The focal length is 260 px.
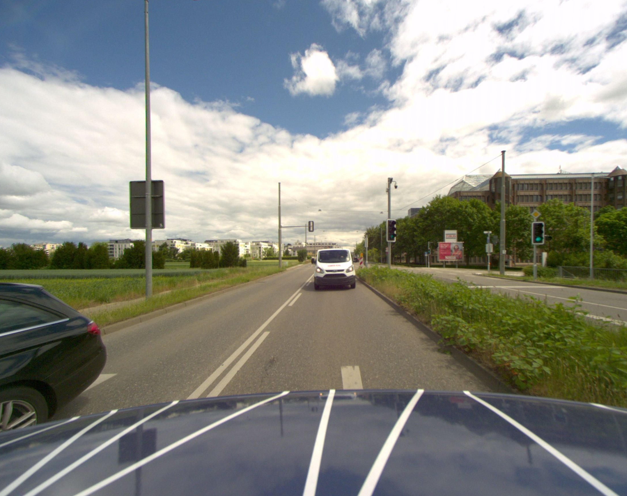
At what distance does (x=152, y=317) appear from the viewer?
24.2 ft

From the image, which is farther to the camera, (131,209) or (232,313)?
(131,209)

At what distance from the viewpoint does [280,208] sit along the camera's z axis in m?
33.2

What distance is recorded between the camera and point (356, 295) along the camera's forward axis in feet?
34.7

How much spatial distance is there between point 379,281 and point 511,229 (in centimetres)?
3698

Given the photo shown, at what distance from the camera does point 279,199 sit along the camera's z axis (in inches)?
1308

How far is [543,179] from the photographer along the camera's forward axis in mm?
63132

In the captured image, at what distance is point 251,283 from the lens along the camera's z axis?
51.7 ft

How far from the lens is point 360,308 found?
8253mm

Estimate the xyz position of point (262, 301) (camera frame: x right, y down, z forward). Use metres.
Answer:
(-1.92, 2.06, 10.09)

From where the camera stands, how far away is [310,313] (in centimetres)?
773

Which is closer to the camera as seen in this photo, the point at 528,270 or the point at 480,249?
the point at 528,270

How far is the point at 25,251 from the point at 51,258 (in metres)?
3.86

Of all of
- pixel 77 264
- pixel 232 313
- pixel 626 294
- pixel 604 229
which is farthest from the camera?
pixel 77 264

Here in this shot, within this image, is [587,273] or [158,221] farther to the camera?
[587,273]

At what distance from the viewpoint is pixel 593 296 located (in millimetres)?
9164

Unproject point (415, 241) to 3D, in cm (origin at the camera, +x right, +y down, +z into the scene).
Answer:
(2288, -142, 5648)

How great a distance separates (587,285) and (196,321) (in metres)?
16.8

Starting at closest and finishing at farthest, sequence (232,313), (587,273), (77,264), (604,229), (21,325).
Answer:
(21,325) → (232,313) → (587,273) → (604,229) → (77,264)

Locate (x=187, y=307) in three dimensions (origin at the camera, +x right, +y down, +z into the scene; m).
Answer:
(-4.09, 1.95, 8.81)

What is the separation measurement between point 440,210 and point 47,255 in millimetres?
73199

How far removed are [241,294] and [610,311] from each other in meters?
13.0

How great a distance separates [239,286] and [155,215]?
603 centimetres
